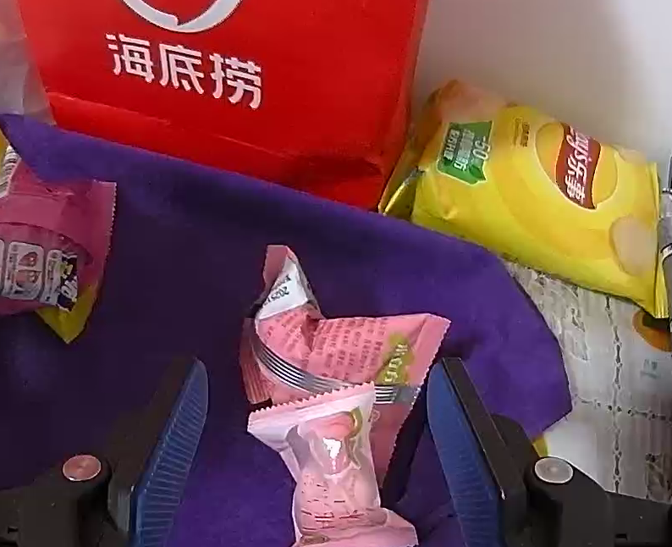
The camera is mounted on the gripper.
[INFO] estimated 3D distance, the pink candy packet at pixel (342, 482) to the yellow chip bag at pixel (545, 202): 7.3 inches.
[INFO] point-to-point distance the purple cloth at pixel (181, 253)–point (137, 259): 1.0 inches.
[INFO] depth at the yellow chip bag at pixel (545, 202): 10.7 inches.
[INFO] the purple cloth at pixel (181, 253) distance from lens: 10.8 inches.
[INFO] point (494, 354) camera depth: 8.9 inches.
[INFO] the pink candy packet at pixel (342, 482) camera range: 7.2 inches.
